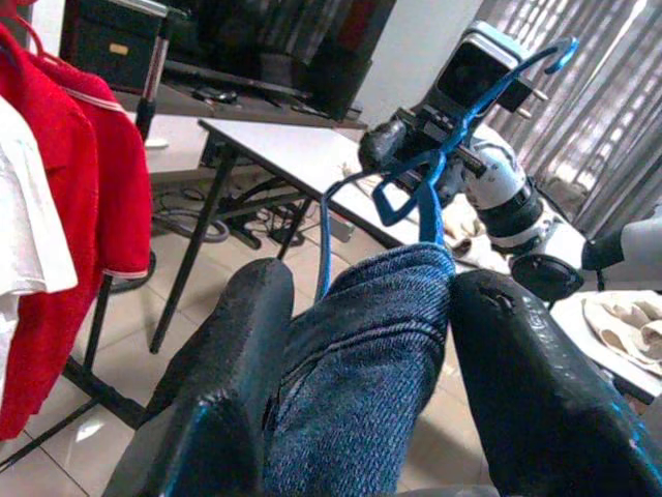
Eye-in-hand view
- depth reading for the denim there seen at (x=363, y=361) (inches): 3.5
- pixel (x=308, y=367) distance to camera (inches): 3.7
